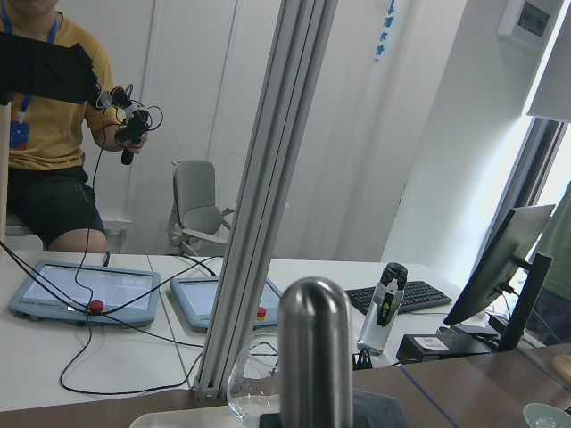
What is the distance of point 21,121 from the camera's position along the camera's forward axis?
1.354m

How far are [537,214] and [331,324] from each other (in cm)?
120.2

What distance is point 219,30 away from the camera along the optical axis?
2.341m

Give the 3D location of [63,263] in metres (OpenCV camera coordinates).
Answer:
(-0.567, 0.120, 1.058)

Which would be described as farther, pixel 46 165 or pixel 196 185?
pixel 196 185

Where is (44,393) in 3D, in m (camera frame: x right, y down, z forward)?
(-0.411, 0.302, 0.702)

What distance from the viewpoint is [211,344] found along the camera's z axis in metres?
0.612

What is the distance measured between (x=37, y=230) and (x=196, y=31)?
4.824ft

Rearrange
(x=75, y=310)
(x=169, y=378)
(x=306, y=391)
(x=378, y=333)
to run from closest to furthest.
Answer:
(x=306, y=391) → (x=169, y=378) → (x=75, y=310) → (x=378, y=333)

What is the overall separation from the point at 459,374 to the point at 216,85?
81.40 inches

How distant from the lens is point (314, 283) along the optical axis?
4.71 inches

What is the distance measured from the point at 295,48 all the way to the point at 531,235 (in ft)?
3.193

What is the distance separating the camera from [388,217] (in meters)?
2.506

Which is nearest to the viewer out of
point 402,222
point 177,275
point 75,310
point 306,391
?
point 306,391

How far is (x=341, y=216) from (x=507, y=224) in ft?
6.324

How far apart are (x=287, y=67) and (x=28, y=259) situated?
3.009 feet

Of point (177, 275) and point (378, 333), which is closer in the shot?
point (378, 333)

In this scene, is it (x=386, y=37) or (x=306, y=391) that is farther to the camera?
(x=386, y=37)

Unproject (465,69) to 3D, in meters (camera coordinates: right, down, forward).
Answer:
(0.998, -0.816, 2.309)

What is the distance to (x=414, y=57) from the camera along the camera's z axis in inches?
93.97

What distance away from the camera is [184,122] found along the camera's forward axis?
2.446m

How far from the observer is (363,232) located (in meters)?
2.666

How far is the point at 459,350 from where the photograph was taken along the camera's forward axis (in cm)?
105.7
